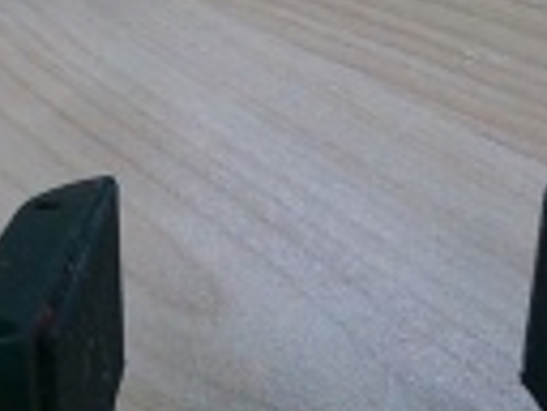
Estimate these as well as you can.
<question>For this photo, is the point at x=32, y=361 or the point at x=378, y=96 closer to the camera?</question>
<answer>Closer: the point at x=32, y=361</answer>
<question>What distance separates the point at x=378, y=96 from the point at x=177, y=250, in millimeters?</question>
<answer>The distance is about 42 mm.</answer>
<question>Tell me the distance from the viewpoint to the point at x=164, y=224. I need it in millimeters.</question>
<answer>Estimated at 139 mm.</answer>
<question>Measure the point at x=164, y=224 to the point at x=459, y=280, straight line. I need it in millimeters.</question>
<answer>Roughly 44 mm.</answer>
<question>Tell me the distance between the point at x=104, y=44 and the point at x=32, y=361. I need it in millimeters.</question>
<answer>I'd say 102 mm.</answer>
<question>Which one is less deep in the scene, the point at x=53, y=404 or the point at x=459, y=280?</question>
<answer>The point at x=53, y=404 is closer to the camera.</answer>
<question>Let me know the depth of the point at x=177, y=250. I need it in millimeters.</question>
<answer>136 mm from the camera.</answer>
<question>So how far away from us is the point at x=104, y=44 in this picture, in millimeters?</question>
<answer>162 mm or so.</answer>
